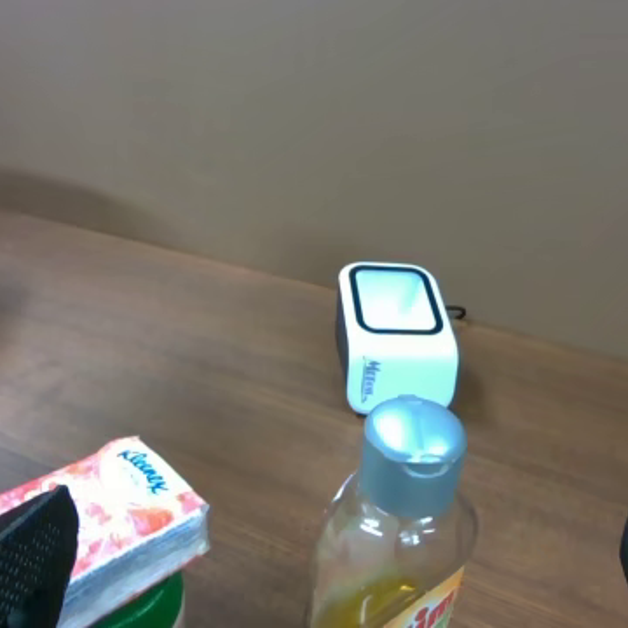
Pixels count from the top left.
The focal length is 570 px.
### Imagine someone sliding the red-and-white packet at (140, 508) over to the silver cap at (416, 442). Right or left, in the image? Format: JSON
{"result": "right"}

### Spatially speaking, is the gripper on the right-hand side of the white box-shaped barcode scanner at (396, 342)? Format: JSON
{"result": false}

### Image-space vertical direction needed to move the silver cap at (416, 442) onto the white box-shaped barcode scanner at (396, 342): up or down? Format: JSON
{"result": "up"}

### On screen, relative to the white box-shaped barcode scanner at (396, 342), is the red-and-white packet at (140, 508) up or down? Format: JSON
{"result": "down"}

